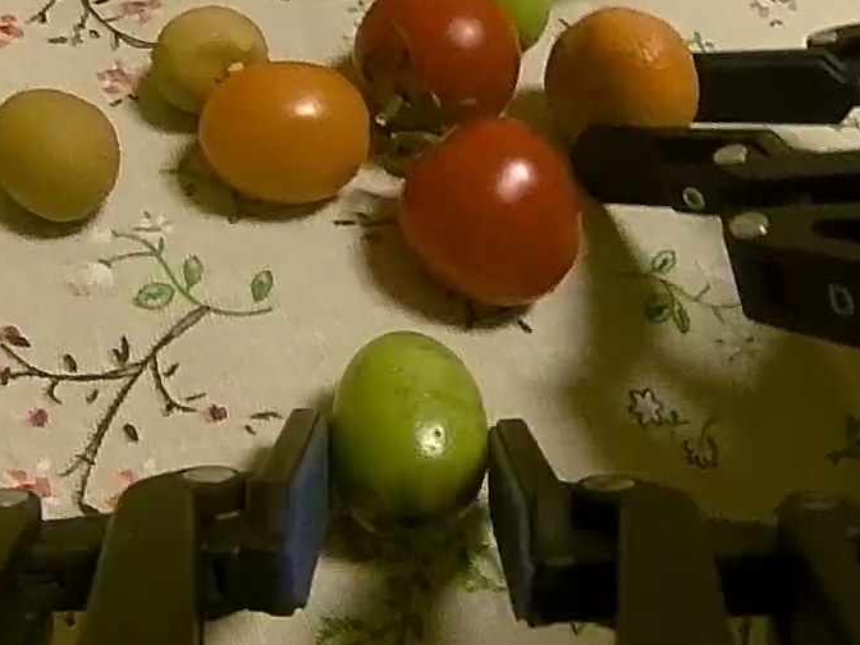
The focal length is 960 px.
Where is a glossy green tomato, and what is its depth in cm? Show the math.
Position in the image: (411, 425)
Edge pixels: (407, 330), (413, 525)
Span in the image = √((413 − 407)² + (525 − 330)²) = 195 px
Actual span ≈ 3.2 cm
Distance = focal length × actual span / span in the image = 960 × 3.2 / 195 = 15.8 cm
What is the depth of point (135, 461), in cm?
16.4
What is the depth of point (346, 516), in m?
0.165
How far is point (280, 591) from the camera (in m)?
0.103
